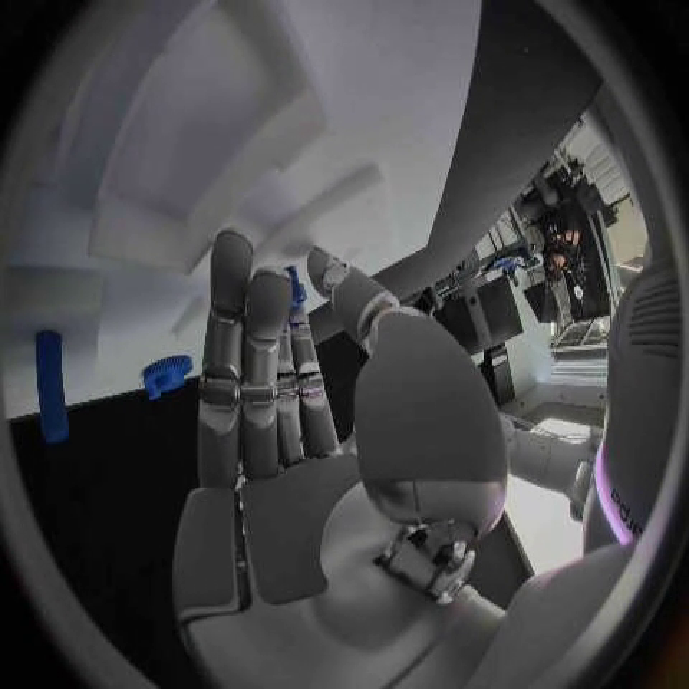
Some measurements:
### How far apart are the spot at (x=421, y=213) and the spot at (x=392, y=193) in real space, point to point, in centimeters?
5.2 cm.

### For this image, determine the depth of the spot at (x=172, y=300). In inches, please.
3.7 in.

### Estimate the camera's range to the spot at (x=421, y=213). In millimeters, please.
141 mm.

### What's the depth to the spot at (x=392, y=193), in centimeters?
10.6 cm.

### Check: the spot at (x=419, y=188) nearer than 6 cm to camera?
No.

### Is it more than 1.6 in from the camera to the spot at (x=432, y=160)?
Yes.

